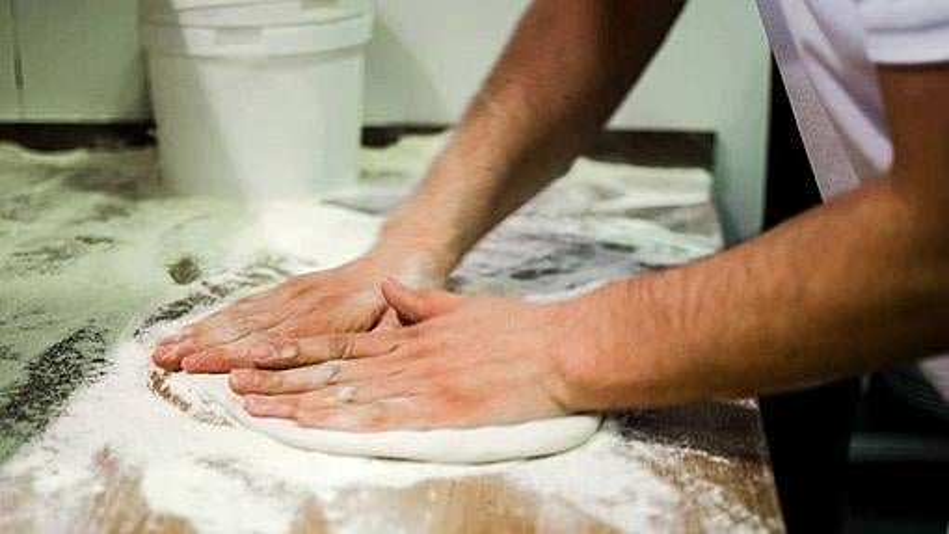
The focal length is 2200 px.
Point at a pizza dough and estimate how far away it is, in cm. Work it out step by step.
Location: (410, 438)
Endpoints: (183, 378), (588, 438)
Size in the image = sqrt((588 - 183)^2 + (438 - 378)^2) = 409 px
Real size ≈ 22.0 cm
Distance = focal length * real size / size in the image = 2200 * 22.0 / 409 = 118.3 cm
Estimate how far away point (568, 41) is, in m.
1.443
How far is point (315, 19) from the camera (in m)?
1.648
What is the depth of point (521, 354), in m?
1.195
